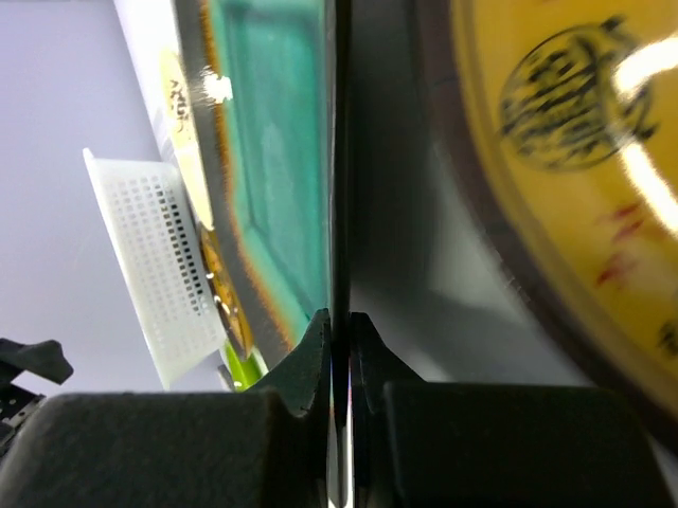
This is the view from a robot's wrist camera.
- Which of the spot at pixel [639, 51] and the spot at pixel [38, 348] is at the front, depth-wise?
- the spot at pixel [639, 51]
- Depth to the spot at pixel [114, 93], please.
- 76.2 cm
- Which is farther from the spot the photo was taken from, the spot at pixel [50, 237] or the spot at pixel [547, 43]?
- the spot at pixel [50, 237]
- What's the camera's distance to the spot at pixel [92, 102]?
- 74.8 cm
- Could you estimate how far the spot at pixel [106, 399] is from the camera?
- 3.4 cm
